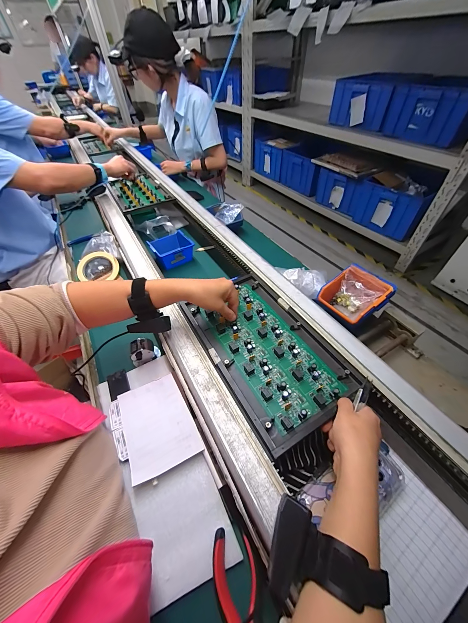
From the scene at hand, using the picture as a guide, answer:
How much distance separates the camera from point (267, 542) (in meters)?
0.252

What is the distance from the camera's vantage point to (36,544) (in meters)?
0.181

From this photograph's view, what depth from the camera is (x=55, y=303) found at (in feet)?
1.112

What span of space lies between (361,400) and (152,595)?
344 millimetres

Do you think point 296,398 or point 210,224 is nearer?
point 296,398

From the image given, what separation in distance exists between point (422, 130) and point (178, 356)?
2.084 meters

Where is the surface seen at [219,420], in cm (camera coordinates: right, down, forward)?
(-2.1, 15.4, 33.4)

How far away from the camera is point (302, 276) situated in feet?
2.144

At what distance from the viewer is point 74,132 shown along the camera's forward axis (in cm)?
143.0

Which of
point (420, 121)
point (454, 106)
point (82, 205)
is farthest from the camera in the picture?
point (420, 121)

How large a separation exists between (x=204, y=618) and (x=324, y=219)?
270.2cm

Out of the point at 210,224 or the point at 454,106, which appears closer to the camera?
the point at 210,224

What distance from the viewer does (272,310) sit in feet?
1.626

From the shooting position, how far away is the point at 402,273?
187.2cm

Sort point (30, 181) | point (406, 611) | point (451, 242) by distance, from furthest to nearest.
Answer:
1. point (451, 242)
2. point (30, 181)
3. point (406, 611)

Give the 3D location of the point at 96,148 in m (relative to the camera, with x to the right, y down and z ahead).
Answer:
(-0.897, -1.061, 1.540)

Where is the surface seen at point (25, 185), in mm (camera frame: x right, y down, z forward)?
(-622, -376, 707)

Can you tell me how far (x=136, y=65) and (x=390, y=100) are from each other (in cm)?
157.5

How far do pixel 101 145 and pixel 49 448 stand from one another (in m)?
1.929

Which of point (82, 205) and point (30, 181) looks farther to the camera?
point (82, 205)

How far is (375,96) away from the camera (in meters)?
1.603

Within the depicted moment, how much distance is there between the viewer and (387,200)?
5.822 feet

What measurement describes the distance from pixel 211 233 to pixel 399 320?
55.3cm
